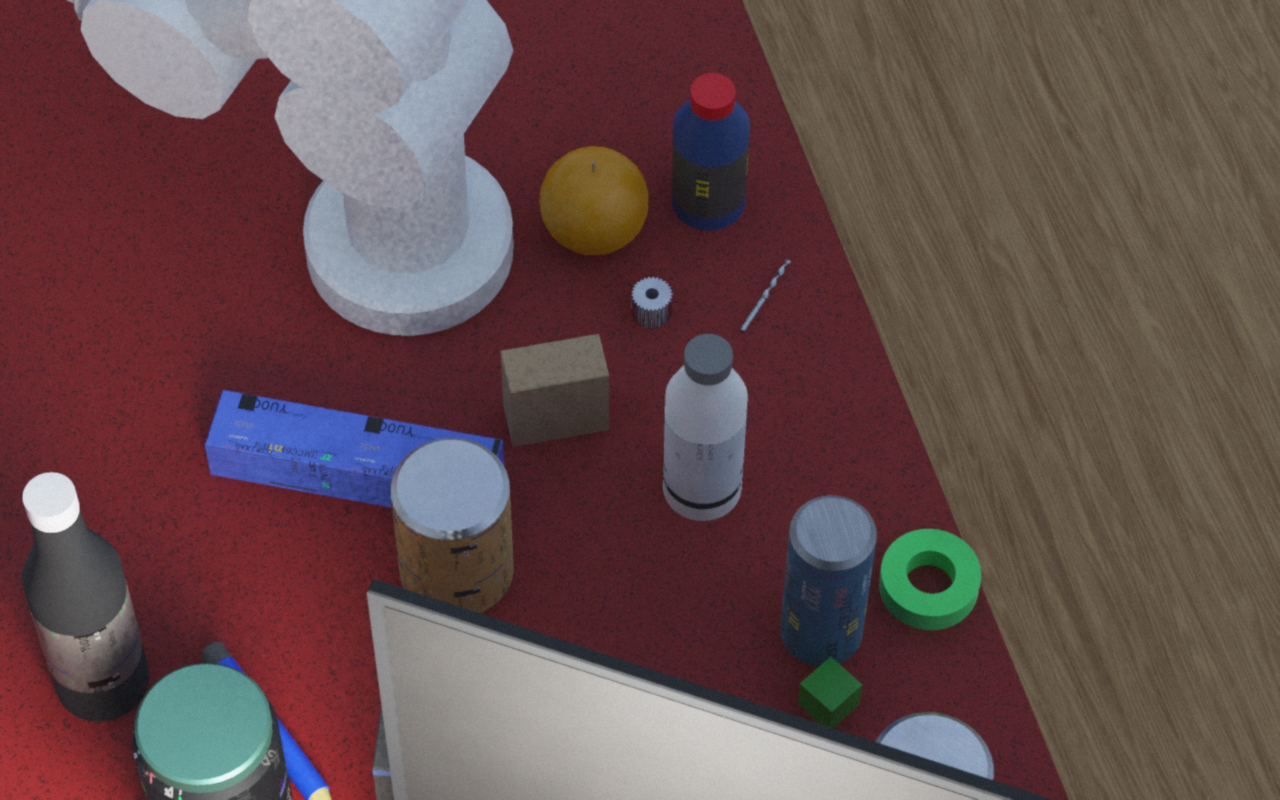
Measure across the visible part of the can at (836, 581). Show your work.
True size: about 5.2 cm
Edge pixels: (785, 577), (869, 585)
Size in pixels = sqrt((869 - 785)^2 + (585 - 577)^2) = 84 px
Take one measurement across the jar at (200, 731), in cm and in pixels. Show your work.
True size: about 8.4 cm
Edge pixels: (134, 731), (279, 731)
Size in pixels = 279 - 134 = 145 px
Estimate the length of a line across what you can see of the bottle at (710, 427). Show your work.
True size: about 5.1 cm
Edge pixels: (665, 426), (745, 428)
Size in pixels = sqrt((745 - 665)^2 + (428 - 426)^2) = 80 px
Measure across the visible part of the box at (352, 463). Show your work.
True size: about 5.6 cm
Edge pixels: (346, 498), (361, 415)
Size in pixels = sqrt((361 - 346)^2 + (498 - 415)^2) = 84 px
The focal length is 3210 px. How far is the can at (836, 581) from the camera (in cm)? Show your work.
Depth = focal length * true size / size in pixels = 3210 * 5.2 / 84 = 198.7 cm
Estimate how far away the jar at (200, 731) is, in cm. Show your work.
Depth = focal length * true size / size in pixels = 3210 * 8.4 / 145 = 186.0 cm
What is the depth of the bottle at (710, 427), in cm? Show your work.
Depth = focal length * true size / size in pixels = 3210 * 5.1 / 80 = 204.6 cm
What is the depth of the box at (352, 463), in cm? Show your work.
Depth = focal length * true size / size in pixels = 3210 * 5.6 / 84 = 214.0 cm
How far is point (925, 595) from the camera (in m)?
2.065
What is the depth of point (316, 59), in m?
1.974
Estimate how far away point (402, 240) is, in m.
2.144
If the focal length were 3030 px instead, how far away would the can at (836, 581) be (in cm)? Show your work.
Depth = focal length * true size / size in pixels = 3030 * 5.2 / 84 = 187.6 cm
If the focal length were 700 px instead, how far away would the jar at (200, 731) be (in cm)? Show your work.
Depth = focal length * true size / size in pixels = 700 * 8.4 / 145 = 40.6 cm
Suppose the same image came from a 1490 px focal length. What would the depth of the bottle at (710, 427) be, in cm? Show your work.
Depth = focal length * true size / size in pixels = 1490 * 5.1 / 80 = 95.0 cm
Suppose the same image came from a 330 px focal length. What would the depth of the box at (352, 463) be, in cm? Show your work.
Depth = focal length * true size / size in pixels = 330 * 5.6 / 84 = 22.0 cm
